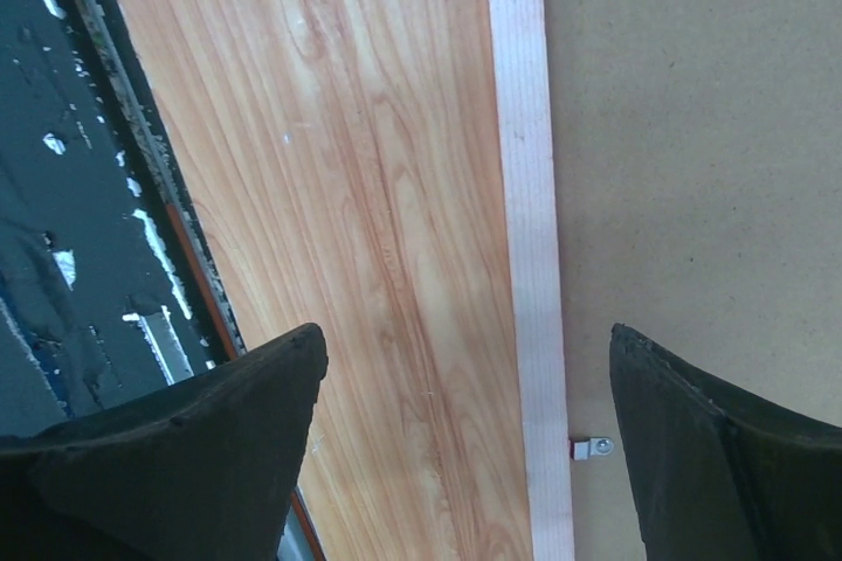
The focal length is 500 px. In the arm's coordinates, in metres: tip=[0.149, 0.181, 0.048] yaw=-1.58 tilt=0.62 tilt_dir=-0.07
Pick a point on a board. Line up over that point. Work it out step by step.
Board: at (326, 98)
Spot straight below the gripper: (462, 300)
Offset right in the image ~ -0.044 m
Offset up in the image ~ 0.072 m
Image right, in the arm's axes = (cos(yaw), sin(yaw)) = (cos(-1.58), sin(-1.58)) = (-0.009, -1.000)
Image up, in the arm's axes = (-sin(yaw), cos(yaw)) = (1.000, -0.009)
Move = offset right * image right + offset up * image up = -0.044 * (-0.009, -1.000) + 0.072 * (1.000, -0.009) = (0.072, 0.043) m
Goal = tip + move = (0.149, 0.181) + (0.072, 0.043) = (0.221, 0.224) m
Length of the move = sqrt(0.072**2 + 0.043**2) = 0.084 m
Already lined up (within 0.02 m)? 0.084 >= 0.02, so no
